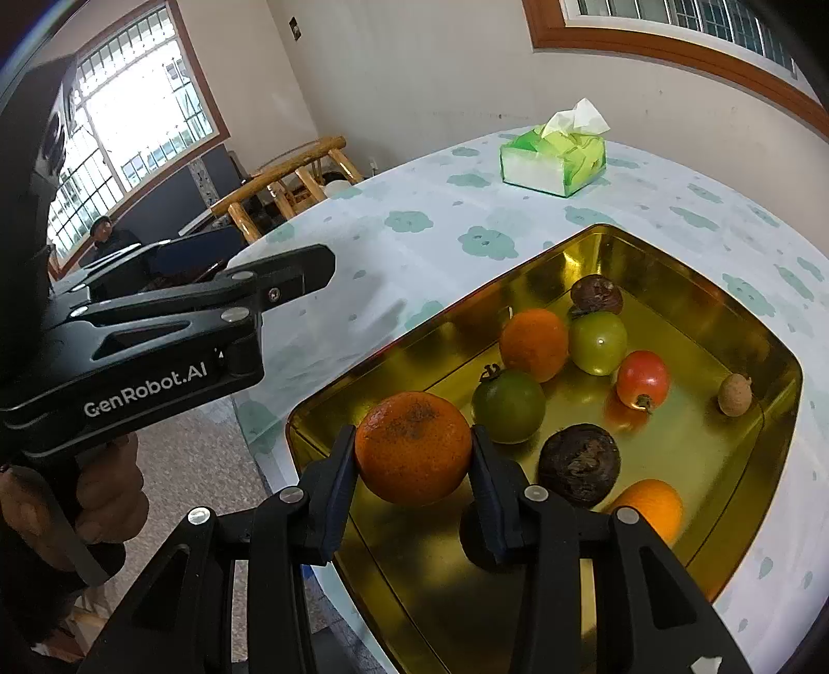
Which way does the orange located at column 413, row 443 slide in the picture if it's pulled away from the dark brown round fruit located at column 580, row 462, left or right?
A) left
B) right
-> A
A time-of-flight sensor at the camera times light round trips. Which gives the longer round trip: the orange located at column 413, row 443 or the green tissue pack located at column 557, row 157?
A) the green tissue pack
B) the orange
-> A
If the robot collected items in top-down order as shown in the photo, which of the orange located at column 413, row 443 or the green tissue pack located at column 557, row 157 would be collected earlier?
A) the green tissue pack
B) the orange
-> A
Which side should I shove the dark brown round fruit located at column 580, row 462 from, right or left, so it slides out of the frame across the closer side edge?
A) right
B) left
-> B
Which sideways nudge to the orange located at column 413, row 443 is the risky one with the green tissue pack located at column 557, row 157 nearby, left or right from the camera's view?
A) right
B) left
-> A
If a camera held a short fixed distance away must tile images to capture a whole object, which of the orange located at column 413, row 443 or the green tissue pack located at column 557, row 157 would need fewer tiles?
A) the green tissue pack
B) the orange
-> B
